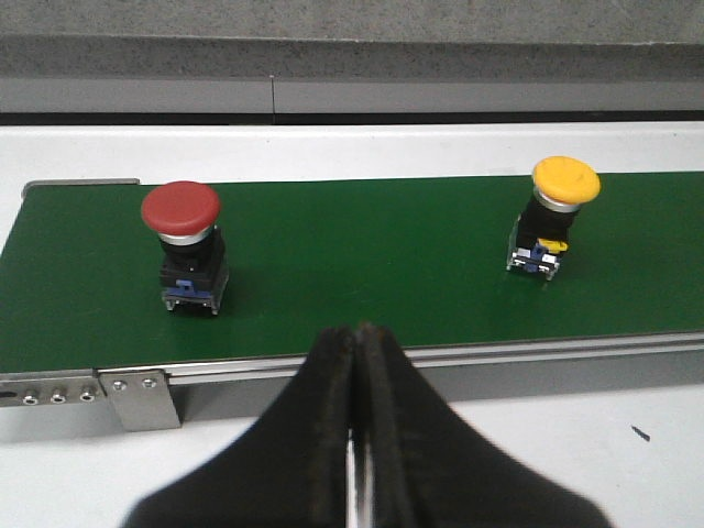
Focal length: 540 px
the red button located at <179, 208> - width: 1.5 in
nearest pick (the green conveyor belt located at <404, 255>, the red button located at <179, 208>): the red button
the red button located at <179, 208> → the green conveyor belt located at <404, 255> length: 6.0 in
